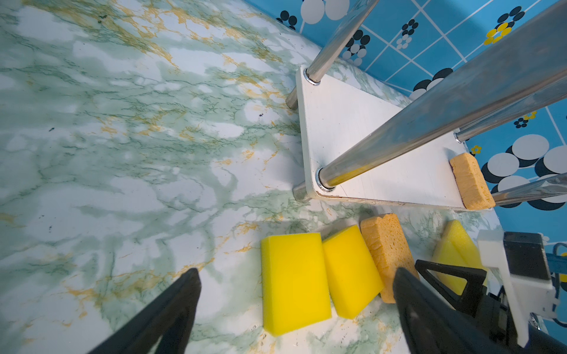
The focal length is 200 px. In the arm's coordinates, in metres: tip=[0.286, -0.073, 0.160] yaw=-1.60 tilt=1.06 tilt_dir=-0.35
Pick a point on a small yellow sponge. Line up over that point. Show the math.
Small yellow sponge: at (353, 277)
Where the gripper would land: (224, 281)
Offset right in the picture ≈ 0.157 m
Offset up in the picture ≈ 0.004 m
Picture right, in the arm's axes = (cos(yaw), sin(yaw)) = (cos(-1.60), sin(-1.60)) = (-0.029, -1.000)
Picture up, in the arm's axes = (-sin(yaw), cos(yaw)) = (1.000, -0.029)
Move = offset right · picture right + offset up · picture up = 0.157 · (-0.029, -1.000) + 0.004 · (1.000, -0.029) = (-0.001, -0.157) m
Goal = tip + move = (0.286, -0.073) + (-0.001, -0.157) = (0.285, -0.230) m
Distance to move = √((-0.001)² + (-0.157)²) = 0.157 m
Lined up before moving (within 0.02 m)? 0.157 ≥ 0.02, so no
